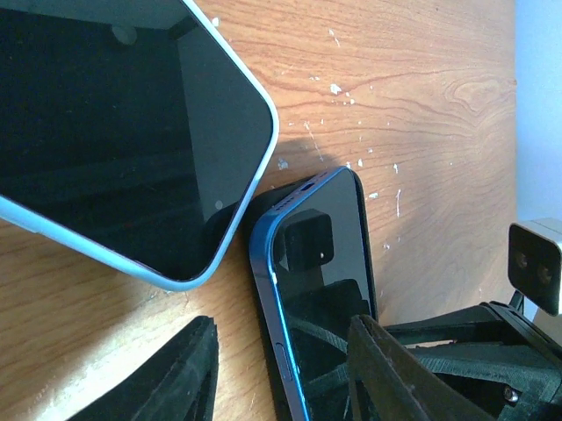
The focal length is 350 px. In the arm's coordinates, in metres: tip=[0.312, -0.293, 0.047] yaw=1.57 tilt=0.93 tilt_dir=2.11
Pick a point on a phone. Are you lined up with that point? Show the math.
Phone: pixel (141, 129)
Where the gripper would land if lowered straight down: (203, 311)
Error right in the picture ≈ -0.029 m
Error up in the picture ≈ 0.057 m
Picture right, in the arm's axes = (cos(yaw), sin(yaw)) = (cos(1.57), sin(1.57)) = (0.001, 1.000)
Picture up, in the arm's axes = (-sin(yaw), cos(yaw)) = (-1.000, 0.001)
Move = error right · picture right + error up · picture up = -0.029 · (0.001, 1.000) + 0.057 · (-1.000, 0.001) = (-0.057, -0.029) m
Goal = tip + move = (0.312, -0.293) + (-0.057, -0.029) = (0.255, -0.322) m
Distance to move = √((-0.057)² + (-0.029)²) = 0.064 m
Lined up (within 0.02 m)? 0.064 ≥ 0.02, so no
